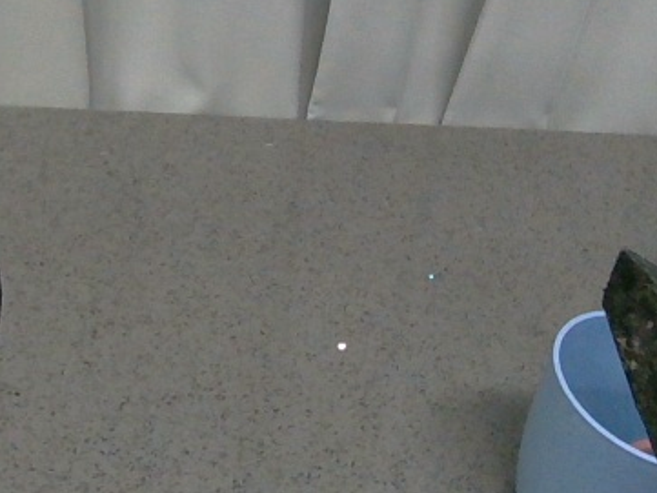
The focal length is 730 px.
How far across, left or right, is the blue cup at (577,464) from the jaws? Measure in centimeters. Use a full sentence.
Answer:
For the fingers to line up with the blue cup at (577,464), the hand should shift 14.0cm right.
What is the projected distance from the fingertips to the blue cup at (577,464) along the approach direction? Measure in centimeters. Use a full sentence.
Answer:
Looking down the gripper's axis, the fingertips are behind the blue cup at (577,464) by 12.0cm.
